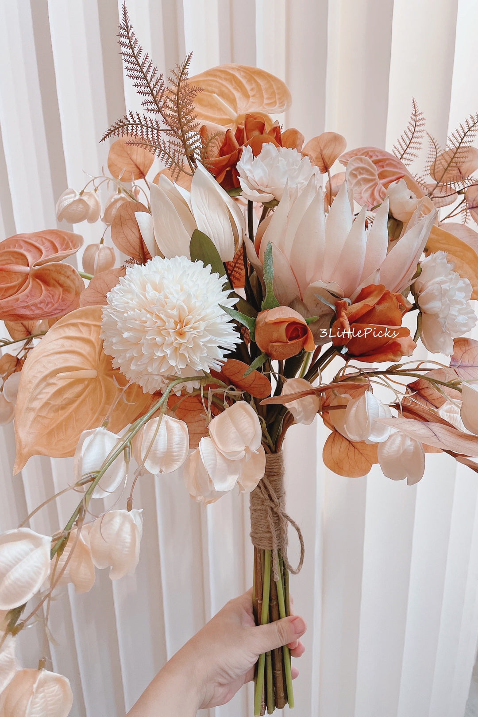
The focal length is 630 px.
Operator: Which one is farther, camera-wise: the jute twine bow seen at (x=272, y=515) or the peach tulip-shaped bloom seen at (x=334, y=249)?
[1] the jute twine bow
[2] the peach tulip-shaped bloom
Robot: 1
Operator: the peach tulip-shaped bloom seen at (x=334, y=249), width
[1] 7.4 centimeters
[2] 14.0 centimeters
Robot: 2
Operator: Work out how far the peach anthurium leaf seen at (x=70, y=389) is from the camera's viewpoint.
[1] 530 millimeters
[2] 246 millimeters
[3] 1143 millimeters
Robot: 1
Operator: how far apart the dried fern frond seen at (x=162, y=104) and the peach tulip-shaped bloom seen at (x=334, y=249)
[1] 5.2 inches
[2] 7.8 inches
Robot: 2
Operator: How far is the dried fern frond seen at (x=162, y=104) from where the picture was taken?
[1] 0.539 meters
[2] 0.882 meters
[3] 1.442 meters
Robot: 1
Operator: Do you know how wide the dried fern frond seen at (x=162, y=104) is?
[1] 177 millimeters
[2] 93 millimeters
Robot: 2
